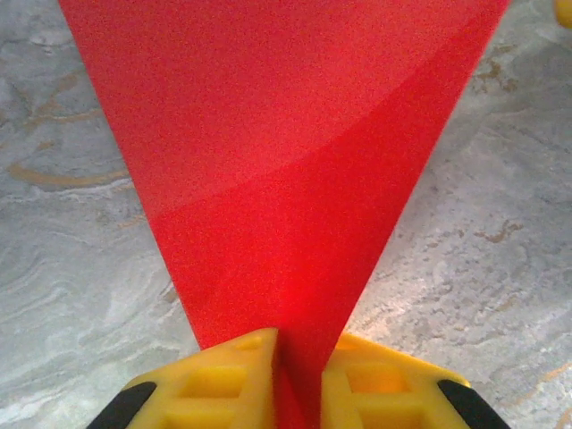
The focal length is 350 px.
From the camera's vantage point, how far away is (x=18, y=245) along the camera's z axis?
0.086 metres

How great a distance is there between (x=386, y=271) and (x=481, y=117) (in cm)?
5.5

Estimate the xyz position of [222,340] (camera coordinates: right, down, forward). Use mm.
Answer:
(-18, 33, 93)

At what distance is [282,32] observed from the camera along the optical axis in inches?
3.68

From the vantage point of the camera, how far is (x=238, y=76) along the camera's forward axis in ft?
0.300

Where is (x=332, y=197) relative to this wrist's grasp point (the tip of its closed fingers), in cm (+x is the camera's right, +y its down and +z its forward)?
(1.0, -4.0, 0.3)

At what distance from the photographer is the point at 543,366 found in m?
0.107

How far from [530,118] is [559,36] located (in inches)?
1.11

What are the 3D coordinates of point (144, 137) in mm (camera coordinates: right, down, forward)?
(-37, -20, 89)

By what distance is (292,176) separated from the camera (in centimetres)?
9.4

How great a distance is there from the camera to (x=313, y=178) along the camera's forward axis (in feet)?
0.313

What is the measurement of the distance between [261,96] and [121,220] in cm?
4.8

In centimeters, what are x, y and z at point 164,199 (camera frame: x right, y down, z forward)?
(-3.2, -0.4, 9.0)

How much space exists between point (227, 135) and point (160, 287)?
0.043 m

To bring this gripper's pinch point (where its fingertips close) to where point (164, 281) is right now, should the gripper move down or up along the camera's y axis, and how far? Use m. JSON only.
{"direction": "up", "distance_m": 0.018}

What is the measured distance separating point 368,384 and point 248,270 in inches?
1.57

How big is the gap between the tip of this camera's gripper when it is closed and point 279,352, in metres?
0.008

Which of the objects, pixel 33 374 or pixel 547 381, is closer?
pixel 33 374

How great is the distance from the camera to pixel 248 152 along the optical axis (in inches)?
3.63

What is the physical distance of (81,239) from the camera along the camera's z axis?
0.088m

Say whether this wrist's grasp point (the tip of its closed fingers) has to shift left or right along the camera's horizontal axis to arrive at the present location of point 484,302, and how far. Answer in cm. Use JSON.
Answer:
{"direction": "right", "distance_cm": 5.7}

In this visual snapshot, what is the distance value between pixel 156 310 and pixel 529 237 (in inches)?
4.37

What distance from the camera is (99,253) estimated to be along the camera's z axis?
0.089 meters
